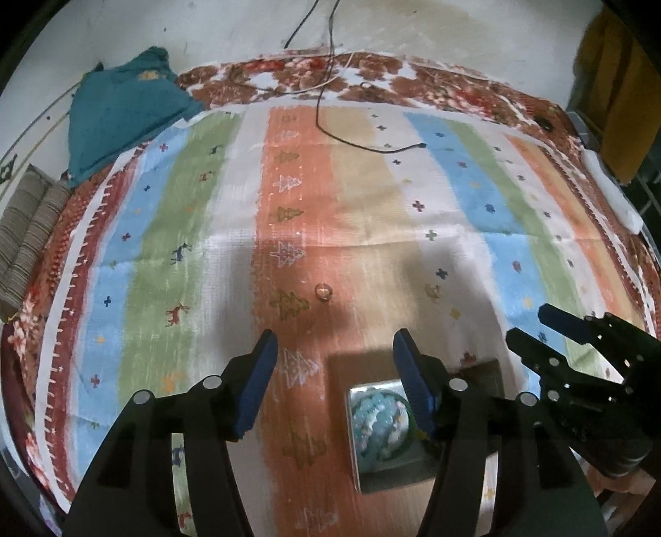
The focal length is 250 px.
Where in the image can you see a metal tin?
(388,481)

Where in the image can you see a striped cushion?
(29, 231)

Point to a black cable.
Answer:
[355, 144]

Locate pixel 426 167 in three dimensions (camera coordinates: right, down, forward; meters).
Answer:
(0.163, -0.187, 0.406)

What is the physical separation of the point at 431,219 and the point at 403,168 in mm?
118

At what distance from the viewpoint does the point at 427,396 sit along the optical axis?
0.07 m

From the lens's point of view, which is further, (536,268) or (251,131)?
(251,131)

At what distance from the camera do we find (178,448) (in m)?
0.17

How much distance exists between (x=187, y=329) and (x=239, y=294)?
7.4 cm

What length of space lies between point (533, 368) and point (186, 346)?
31.0cm

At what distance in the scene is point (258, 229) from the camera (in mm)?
311

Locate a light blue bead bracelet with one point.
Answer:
(382, 430)

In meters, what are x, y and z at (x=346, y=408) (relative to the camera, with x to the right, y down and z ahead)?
(0.009, 0.100, 0.168)

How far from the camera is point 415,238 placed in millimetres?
324

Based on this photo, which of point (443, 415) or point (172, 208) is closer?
point (443, 415)

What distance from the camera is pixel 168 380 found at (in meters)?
0.21

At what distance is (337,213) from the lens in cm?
33.7

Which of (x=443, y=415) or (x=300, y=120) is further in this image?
(x=300, y=120)

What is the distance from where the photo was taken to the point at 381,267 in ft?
0.99

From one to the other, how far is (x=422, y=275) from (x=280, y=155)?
299 mm

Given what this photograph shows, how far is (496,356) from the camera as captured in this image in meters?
0.25

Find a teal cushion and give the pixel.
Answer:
(120,112)
